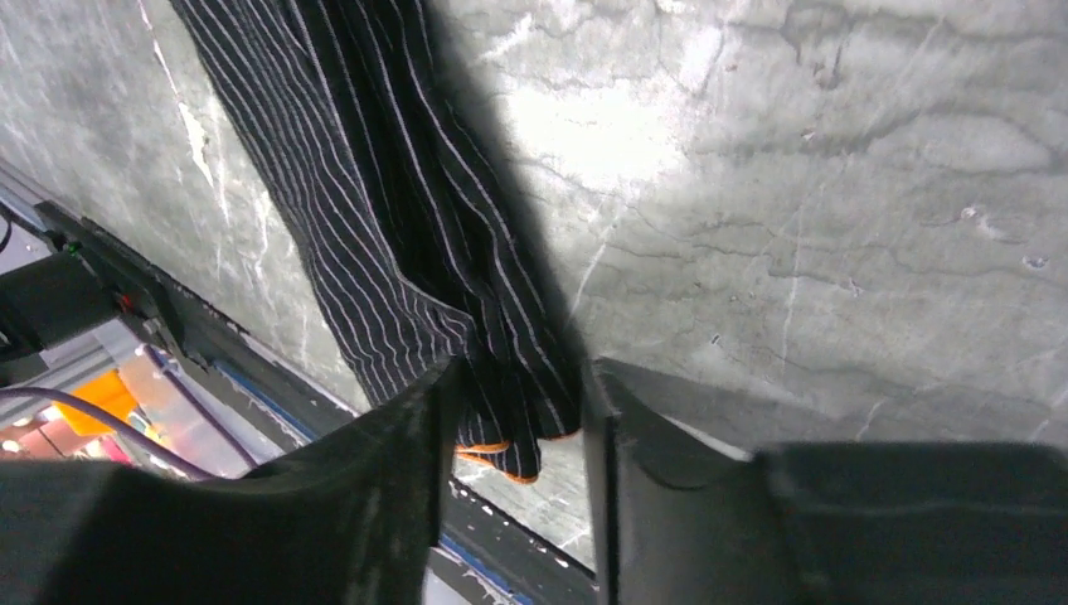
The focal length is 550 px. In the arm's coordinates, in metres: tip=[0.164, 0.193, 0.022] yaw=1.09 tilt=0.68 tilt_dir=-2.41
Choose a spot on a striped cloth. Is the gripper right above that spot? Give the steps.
Striped cloth: at (365, 151)
Going straight down, the gripper lands at: (524, 366)
Error right in the image ~ -0.044 m
Error up in the image ~ 0.052 m
Image right, in the arm's axes = (cos(yaw), sin(yaw)) = (cos(1.09), sin(1.09)) = (0.462, 0.887)
Image up, in the arm's axes = (-sin(yaw), cos(yaw)) = (-0.887, 0.462)
Move = error right * image right + error up * image up = -0.044 * (0.462, 0.887) + 0.052 * (-0.887, 0.462) = (-0.066, -0.015) m
Goal = tip + move = (0.164, 0.193) + (-0.066, -0.015) = (0.098, 0.178) m
Distance to move = sqrt((-0.066)**2 + (-0.015)**2) = 0.068 m
Lined up (within 0.02 m)? 0.068 >= 0.02, so no
